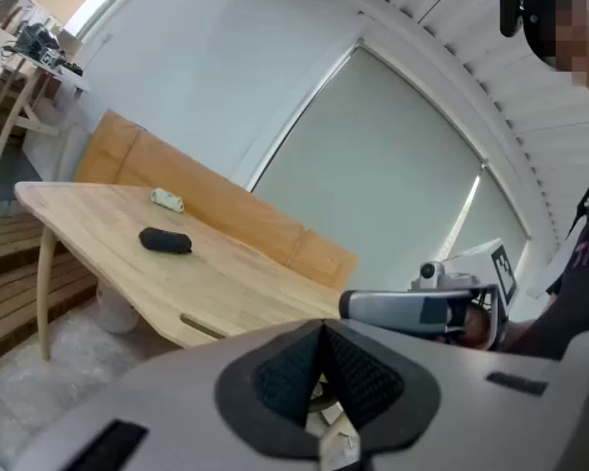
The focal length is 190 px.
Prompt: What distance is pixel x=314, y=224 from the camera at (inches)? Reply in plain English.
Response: Pixel x=314, y=224 sits 52.4 inches from the camera.

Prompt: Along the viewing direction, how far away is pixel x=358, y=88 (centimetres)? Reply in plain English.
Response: Pixel x=358, y=88 appears at a camera distance of 117.9 centimetres.

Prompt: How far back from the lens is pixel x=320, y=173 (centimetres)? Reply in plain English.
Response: The estimated depth of pixel x=320, y=173 from the camera is 127.6 centimetres.

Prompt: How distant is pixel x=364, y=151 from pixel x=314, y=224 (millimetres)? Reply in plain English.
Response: Between pixel x=314, y=224 and pixel x=364, y=151, the distance is 678 millimetres.

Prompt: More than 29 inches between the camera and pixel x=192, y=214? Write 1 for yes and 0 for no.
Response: 1

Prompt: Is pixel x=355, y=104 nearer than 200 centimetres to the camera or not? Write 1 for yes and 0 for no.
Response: 1

